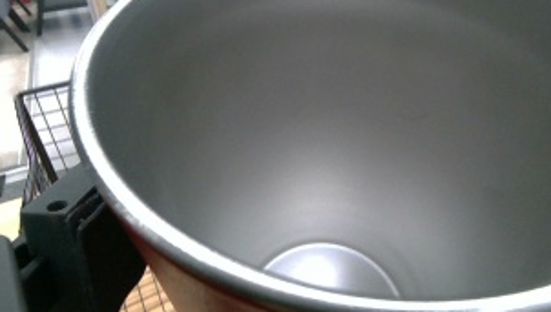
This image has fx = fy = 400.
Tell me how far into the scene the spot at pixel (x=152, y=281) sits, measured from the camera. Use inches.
13.4
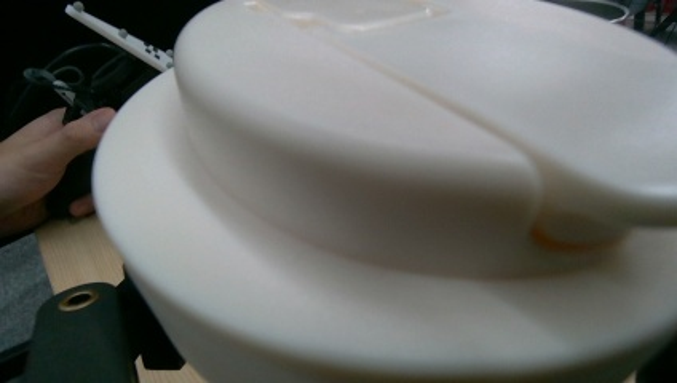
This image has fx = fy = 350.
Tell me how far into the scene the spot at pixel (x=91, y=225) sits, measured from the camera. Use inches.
12.5
